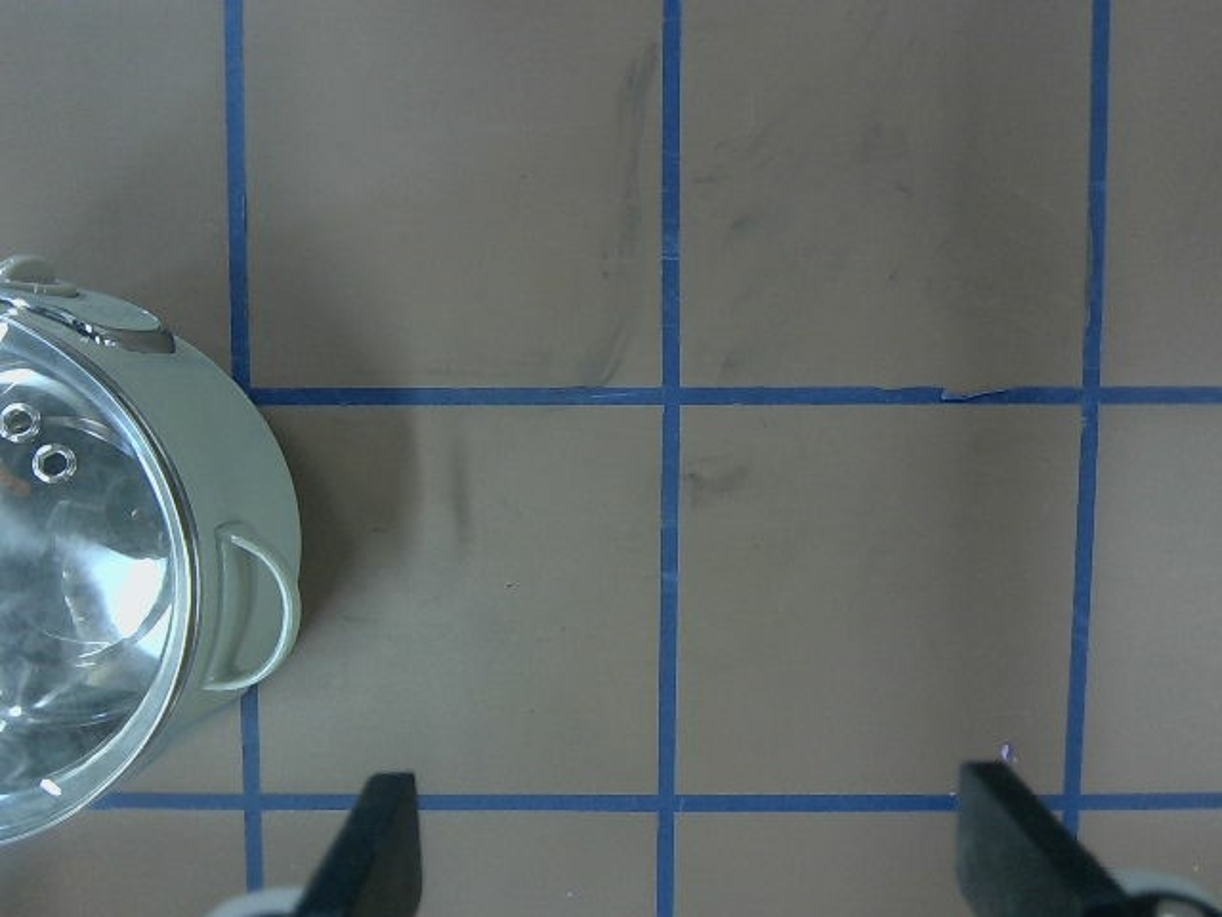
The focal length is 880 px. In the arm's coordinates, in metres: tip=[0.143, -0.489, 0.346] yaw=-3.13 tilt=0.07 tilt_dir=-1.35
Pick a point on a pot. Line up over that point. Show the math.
Pot: at (231, 514)
Spot straight below the gripper: (647, 543)
Offset right in the picture: about -0.192 m
Offset up in the picture: about 0.030 m
Picture right, in the arm's axes = (cos(yaw), sin(yaw)) = (cos(-3.13), sin(-3.13)) = (-1.000, -0.012)
Picture up, in the arm's axes = (-sin(yaw), cos(yaw)) = (0.012, -1.000)
Move = offset right * picture right + offset up * picture up = -0.192 * (-1.000, -0.012) + 0.030 * (0.012, -1.000) = (0.192, -0.028) m
New position = tip + move = (0.143, -0.489) + (0.192, -0.028) = (0.335, -0.517) m
Distance to move = sqrt(0.192^2 + (-0.028)^2) = 0.194 m
Lined up to begin with (within 0.02 m)? 0.194 >= 0.02, so no
